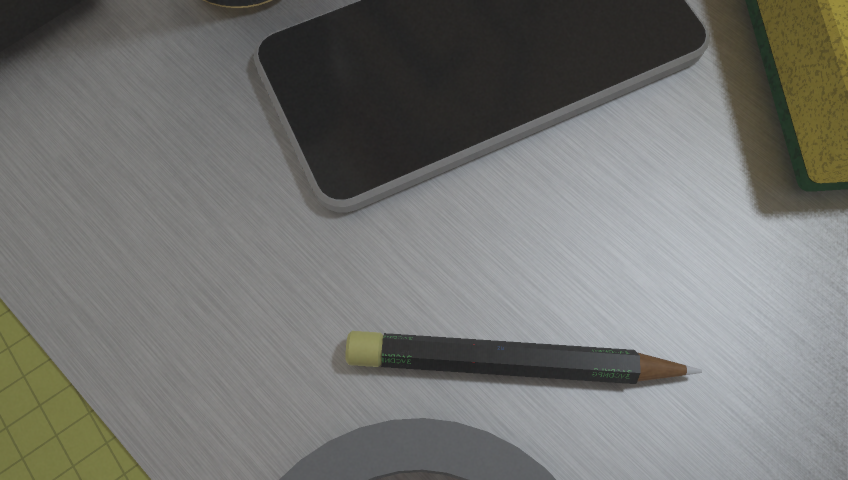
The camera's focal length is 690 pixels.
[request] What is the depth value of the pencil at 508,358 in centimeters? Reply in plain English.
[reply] Estimated at 21.0 cm.
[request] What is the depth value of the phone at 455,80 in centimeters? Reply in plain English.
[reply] Estimated at 24.6 cm.
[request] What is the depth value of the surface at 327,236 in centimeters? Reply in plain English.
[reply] Estimated at 23.4 cm.
